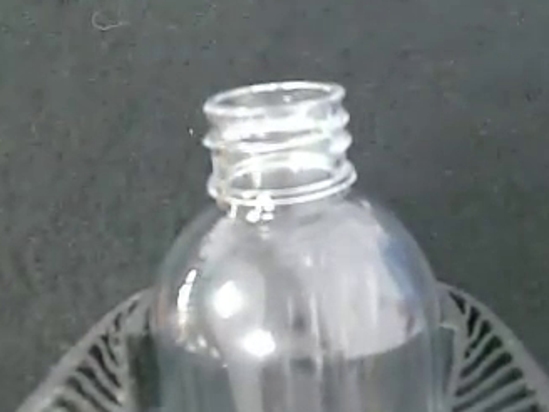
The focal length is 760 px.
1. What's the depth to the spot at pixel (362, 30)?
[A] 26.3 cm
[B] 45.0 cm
[A]
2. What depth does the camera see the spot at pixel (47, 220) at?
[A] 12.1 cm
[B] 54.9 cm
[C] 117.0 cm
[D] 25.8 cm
[D]
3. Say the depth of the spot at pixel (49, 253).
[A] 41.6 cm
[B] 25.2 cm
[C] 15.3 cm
[B]
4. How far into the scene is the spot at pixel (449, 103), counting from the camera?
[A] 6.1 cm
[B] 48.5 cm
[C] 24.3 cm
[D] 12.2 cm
[C]
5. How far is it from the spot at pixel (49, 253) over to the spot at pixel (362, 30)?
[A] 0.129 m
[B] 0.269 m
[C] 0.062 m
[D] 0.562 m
[A]
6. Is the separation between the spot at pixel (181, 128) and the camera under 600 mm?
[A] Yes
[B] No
[A]
